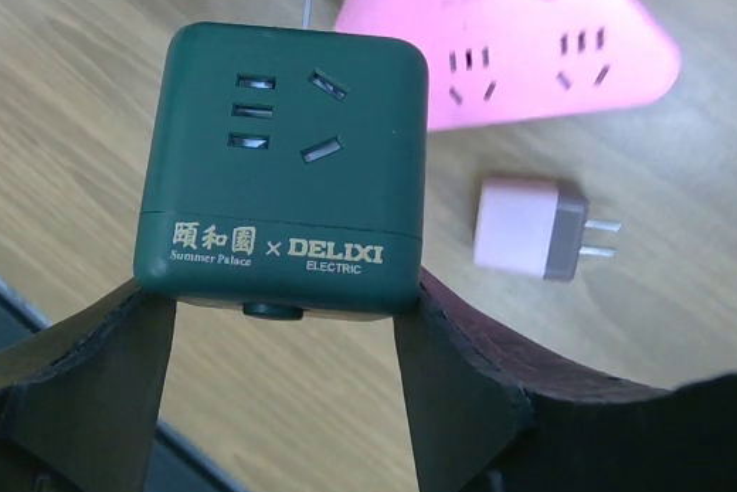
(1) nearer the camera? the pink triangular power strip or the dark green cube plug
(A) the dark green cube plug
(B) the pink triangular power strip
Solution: A
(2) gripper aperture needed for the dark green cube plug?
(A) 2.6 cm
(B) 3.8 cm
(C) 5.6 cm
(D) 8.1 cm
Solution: C
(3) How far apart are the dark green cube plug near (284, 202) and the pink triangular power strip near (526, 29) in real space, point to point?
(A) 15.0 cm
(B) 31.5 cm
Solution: A
